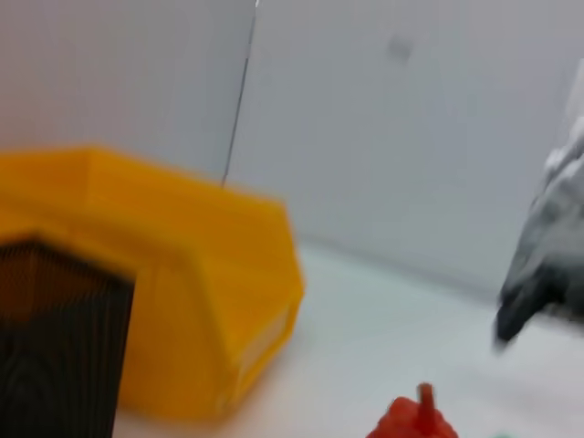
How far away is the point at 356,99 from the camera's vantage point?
726 mm

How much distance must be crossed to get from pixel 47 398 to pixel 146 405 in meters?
0.113

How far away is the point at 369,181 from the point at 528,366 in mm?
292

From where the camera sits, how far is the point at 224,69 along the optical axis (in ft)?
2.356

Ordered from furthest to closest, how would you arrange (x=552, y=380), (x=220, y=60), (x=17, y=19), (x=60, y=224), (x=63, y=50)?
(x=220, y=60) > (x=552, y=380) > (x=63, y=50) > (x=17, y=19) > (x=60, y=224)

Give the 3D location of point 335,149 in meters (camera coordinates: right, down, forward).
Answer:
(0.067, -0.097, 0.746)

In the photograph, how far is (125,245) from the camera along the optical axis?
12.91 inches

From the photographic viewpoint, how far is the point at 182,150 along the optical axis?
677mm

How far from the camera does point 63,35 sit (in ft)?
1.496

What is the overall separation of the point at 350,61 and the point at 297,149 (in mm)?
133

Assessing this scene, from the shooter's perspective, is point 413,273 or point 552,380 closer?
point 552,380

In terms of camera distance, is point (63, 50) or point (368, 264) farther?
point (368, 264)

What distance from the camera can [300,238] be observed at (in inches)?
30.71

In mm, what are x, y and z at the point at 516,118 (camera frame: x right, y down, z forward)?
(277, -124, 672)

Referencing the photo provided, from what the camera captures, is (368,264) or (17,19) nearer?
(17,19)

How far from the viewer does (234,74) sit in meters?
0.748

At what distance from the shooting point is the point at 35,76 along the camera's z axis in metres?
0.442

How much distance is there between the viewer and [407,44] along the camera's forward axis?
0.696 metres

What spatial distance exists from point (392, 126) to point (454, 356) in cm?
29.4

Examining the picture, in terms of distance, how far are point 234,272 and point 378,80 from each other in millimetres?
379

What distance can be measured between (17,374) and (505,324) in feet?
1.110

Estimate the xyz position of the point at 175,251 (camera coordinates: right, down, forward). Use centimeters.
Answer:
(-6.3, 1.7, 31.8)

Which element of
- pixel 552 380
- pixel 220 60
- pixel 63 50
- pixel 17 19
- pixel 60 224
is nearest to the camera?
pixel 60 224
